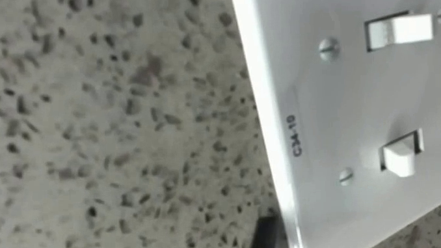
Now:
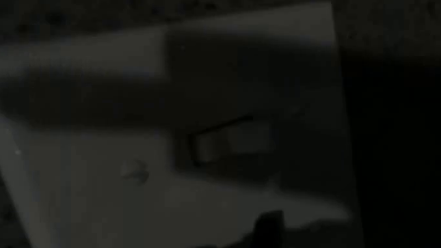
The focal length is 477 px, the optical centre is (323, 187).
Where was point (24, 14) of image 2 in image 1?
out of view
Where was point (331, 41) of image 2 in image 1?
out of view
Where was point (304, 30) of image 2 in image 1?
out of view
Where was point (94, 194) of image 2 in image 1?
[301, 62]
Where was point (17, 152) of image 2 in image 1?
[256, 18]
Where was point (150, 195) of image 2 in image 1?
[336, 70]
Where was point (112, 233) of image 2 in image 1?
[310, 97]
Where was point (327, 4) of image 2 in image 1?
out of view
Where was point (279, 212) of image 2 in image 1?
[423, 103]
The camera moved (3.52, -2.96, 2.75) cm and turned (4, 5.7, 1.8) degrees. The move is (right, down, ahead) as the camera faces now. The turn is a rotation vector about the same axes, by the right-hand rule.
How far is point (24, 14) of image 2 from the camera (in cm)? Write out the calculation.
In image 1: out of view, so can't triangulate
Depth by eye ≈ 10.8 cm
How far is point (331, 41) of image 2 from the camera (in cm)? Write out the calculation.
In image 1: out of view, so can't triangulate
Depth by eye ≈ 17.4 cm
